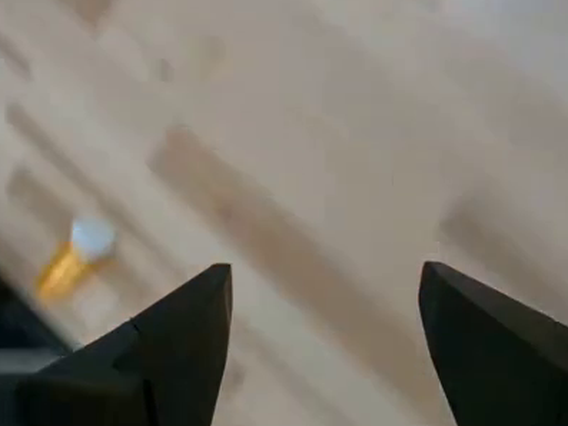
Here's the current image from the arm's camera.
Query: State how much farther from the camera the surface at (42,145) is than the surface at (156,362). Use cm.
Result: 24.3 cm
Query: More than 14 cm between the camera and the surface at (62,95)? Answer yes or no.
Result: Yes
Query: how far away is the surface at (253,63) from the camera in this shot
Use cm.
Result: 25.8 cm
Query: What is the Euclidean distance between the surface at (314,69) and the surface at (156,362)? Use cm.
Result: 21.5 cm
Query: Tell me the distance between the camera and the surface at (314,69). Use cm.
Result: 25.0 cm
